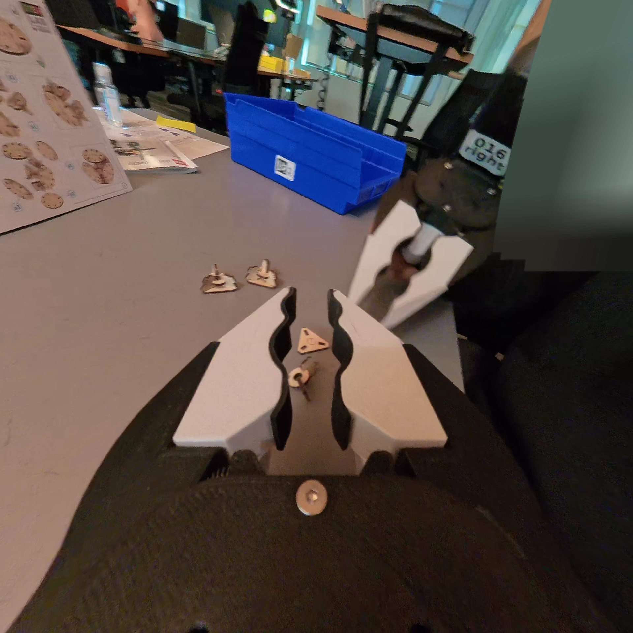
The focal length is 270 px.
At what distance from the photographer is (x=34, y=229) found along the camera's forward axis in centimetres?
25.6

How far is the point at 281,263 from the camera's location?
1.023 ft

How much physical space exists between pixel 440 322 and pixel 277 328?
0.859ft

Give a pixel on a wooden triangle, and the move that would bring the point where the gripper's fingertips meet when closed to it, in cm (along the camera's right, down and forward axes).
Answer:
(312, 341), offset (-0.3, 3.6, 8.1)

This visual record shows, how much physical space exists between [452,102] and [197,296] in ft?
7.421

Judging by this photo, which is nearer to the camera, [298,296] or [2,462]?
[2,462]

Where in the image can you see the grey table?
[137, 274]

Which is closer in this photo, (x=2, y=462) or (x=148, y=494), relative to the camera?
(x=148, y=494)

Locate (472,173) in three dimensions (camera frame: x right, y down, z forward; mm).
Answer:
(126, -115, 214)

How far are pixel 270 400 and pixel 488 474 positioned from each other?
54 mm

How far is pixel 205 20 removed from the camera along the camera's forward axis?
461.6 cm

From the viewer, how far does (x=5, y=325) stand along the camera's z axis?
7.12 inches

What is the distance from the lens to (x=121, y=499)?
53 millimetres

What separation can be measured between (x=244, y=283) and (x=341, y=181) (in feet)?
0.852

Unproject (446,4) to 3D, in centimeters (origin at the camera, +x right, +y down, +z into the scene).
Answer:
(212.2, -507.7, 432.1)

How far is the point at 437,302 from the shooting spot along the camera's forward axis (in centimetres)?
33.9

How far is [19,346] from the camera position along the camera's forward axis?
0.174 m

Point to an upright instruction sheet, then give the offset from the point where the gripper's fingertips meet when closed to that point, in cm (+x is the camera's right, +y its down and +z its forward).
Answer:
(51, 120), offset (-26.6, -18.3, 11.4)

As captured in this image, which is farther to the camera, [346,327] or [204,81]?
[204,81]

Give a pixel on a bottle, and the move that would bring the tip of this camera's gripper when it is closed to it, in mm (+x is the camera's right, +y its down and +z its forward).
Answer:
(107, 96), offset (-376, -383, 327)

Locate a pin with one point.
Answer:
[299,376]

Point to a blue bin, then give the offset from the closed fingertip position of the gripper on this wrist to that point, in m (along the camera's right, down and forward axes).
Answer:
[308,150], offset (-0.013, -0.250, 0.272)

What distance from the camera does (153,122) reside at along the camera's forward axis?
0.576 m
